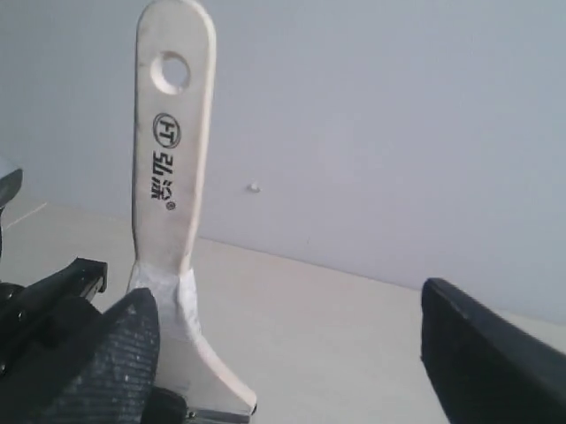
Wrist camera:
The surface at 77,22 has a depth from the camera of 670 mm.
In this image, the depth of the surface at 467,206 is roughly 535 mm.
Between the surface at 72,382 and the surface at 242,132, the one that lies farther from the camera is the surface at 242,132.
